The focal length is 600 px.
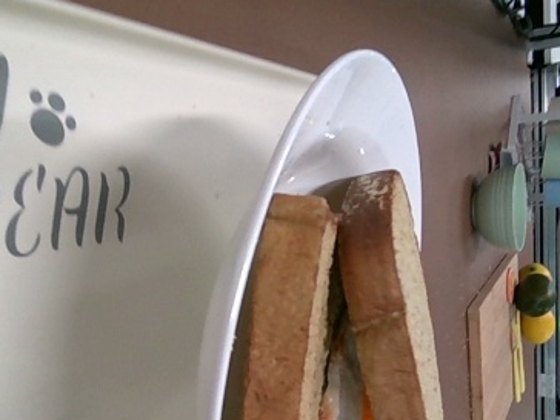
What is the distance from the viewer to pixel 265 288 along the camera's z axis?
18.0 cm

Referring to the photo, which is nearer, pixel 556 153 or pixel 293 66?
pixel 293 66

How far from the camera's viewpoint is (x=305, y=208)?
18.6cm

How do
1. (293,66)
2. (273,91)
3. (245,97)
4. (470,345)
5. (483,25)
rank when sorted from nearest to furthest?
(245,97) → (273,91) → (293,66) → (470,345) → (483,25)

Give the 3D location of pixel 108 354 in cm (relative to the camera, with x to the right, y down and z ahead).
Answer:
(-6.6, 5.6, 22.3)

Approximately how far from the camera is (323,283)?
0.613 ft

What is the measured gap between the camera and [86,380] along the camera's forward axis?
0.697 ft

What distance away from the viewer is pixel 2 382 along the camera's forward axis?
0.182 metres

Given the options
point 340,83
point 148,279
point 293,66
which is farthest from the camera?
point 293,66

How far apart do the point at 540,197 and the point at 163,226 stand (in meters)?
1.002

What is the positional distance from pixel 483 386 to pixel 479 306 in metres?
0.111

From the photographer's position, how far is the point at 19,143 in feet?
0.640

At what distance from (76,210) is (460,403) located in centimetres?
65.2

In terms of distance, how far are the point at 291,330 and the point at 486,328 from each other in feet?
2.323

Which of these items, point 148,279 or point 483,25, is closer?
point 148,279

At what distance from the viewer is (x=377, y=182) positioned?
216mm

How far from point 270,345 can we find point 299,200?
0.046 m

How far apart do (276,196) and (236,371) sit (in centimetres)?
5.5

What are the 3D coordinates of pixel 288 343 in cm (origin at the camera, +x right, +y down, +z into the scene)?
(0.2, 4.0, 17.4)

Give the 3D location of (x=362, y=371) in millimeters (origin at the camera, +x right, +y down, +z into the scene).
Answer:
(30, 58, 212)

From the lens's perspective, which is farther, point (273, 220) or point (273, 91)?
point (273, 91)

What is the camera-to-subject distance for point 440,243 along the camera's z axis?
66.6 cm

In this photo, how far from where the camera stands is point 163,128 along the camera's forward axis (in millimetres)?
260
